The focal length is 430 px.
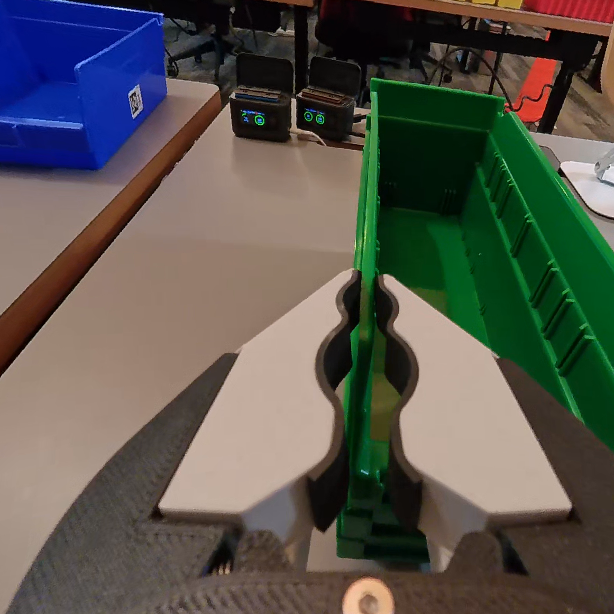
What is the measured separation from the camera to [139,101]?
0.596 m

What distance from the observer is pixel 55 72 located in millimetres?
704

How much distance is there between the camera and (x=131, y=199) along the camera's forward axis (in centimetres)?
49.9

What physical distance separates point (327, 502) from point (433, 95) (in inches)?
12.91

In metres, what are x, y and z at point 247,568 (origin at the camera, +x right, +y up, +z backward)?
(-0.007, -0.035, -0.059)

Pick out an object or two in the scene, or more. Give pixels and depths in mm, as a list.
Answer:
- grey table [198, 303]: 366 mm
- wide blue plastic bin [5, 83]: 650 mm
- long green plastic bin [500, 249]: 259 mm

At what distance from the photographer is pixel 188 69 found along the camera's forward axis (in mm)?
3069

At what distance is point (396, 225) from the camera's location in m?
0.358

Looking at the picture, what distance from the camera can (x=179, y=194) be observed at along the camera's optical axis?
1.625 feet

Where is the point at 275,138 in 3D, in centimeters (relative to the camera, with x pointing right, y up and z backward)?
(-3.5, 23.0, -60.7)

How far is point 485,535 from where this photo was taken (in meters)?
0.056

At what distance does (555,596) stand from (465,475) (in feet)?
0.069

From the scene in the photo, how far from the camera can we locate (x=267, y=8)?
5.439 ft

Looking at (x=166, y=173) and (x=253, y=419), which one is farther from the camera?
(x=166, y=173)

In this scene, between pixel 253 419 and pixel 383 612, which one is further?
pixel 253 419

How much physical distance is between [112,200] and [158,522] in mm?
451
